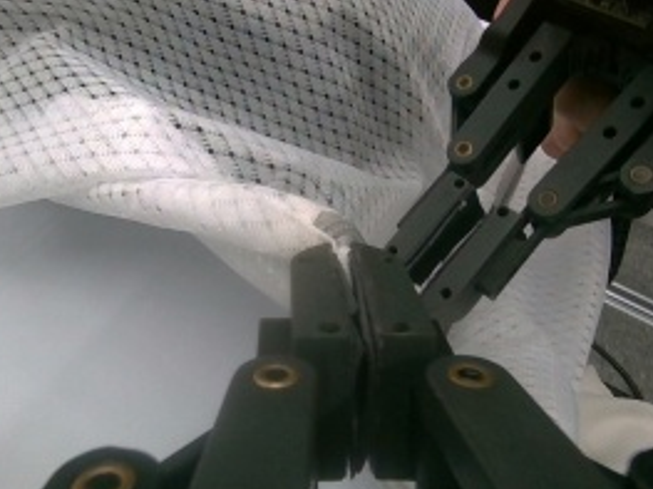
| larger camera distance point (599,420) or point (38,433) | Point (599,420) |
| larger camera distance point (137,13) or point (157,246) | Point (157,246) |
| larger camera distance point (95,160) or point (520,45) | Point (520,45) |
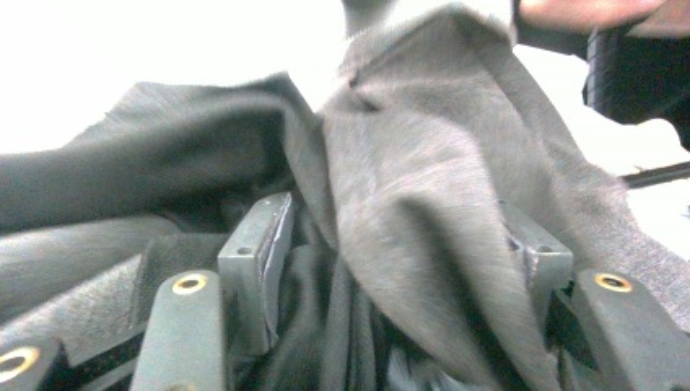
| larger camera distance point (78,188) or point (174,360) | Point (78,188) |
